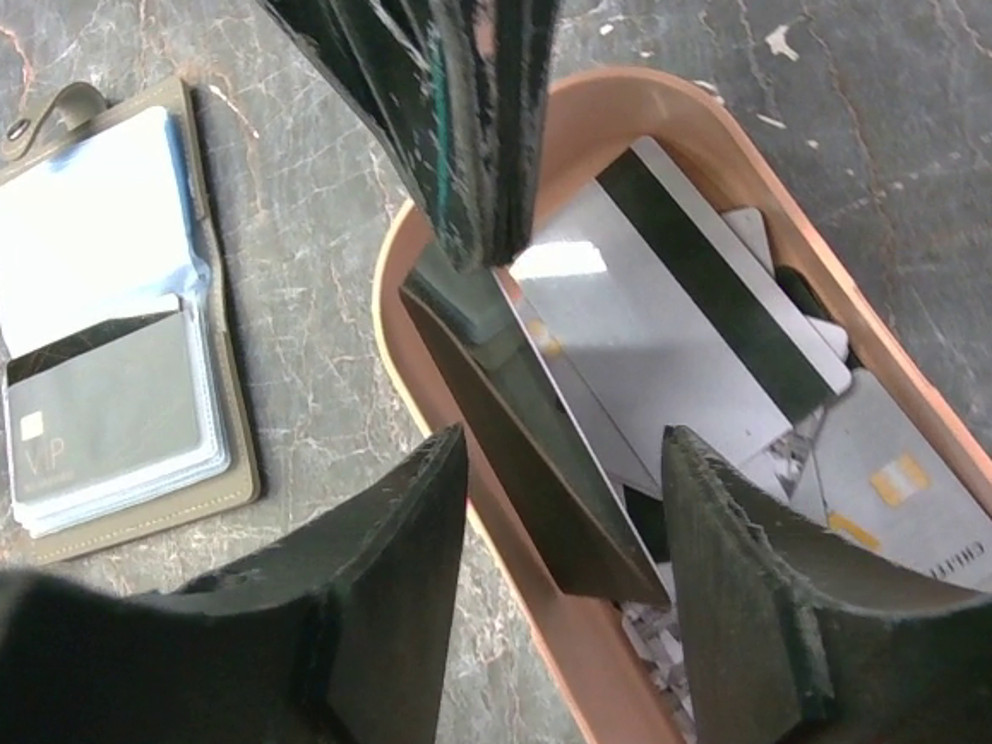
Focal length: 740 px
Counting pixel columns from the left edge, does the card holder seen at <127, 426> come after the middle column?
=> No
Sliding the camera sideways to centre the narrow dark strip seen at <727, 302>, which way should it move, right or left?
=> Right
